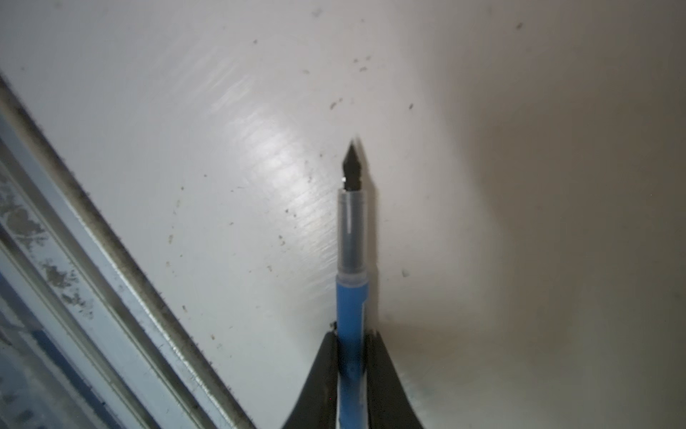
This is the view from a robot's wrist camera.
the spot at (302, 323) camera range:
10.0 centimetres
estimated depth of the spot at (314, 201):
8.8 centimetres
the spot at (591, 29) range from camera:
6.8 centimetres
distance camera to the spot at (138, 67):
8.6 centimetres
